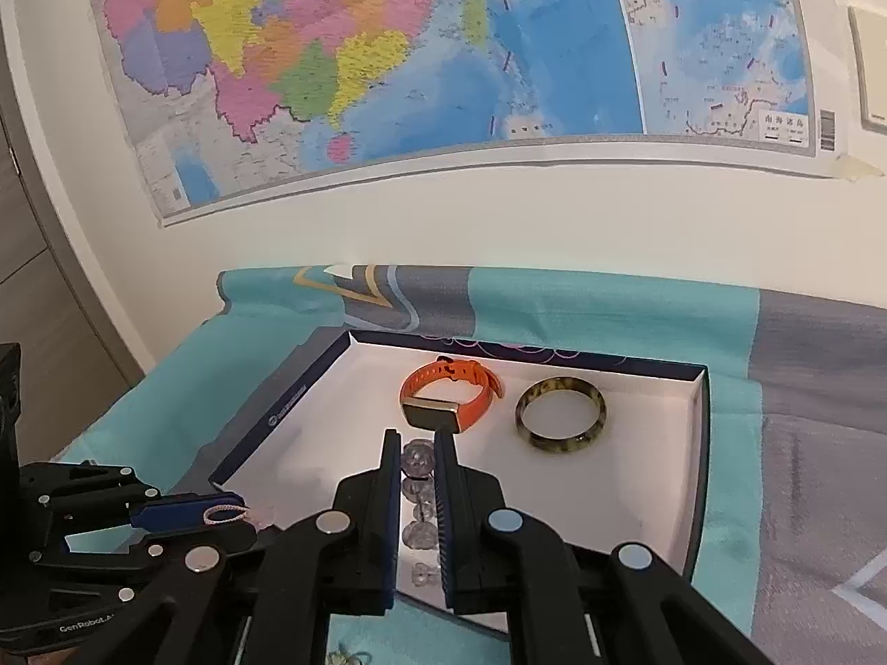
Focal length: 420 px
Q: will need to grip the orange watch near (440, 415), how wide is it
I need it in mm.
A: about 68 millimetres
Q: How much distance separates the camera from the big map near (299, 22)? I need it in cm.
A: about 30.5 centimetres
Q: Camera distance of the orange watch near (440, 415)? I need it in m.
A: about 0.277 metres
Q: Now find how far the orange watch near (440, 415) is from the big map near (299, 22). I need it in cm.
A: about 37.3 centimetres
